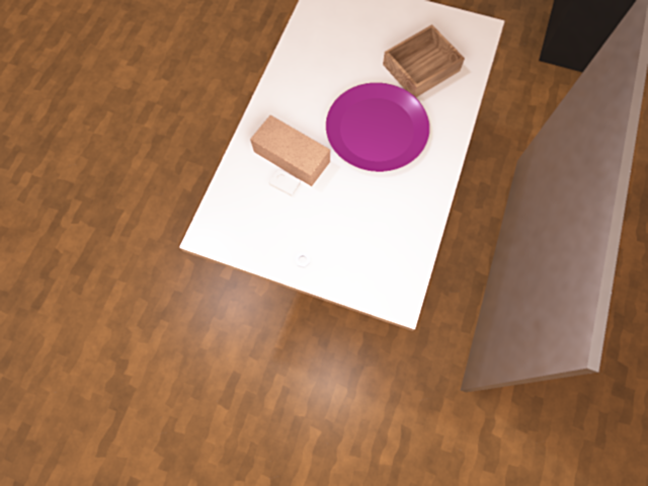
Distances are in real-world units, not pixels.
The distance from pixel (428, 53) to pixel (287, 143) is 19.4 inches.
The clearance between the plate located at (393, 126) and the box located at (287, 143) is 0.8 inches.
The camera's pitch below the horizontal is 70°.
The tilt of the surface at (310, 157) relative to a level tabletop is 0°.
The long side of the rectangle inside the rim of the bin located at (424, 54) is 5.7 inches.
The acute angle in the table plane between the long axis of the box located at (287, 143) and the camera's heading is 54°.
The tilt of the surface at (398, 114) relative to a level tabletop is 0°.
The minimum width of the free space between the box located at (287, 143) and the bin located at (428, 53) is 11.4 inches.
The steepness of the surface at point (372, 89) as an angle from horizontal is 23°.
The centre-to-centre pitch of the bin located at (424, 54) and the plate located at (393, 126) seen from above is 9.2 inches.
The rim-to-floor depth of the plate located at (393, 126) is 0.6 inches.
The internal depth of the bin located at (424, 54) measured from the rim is 1.7 inches.
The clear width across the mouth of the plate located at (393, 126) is 10.4 inches.
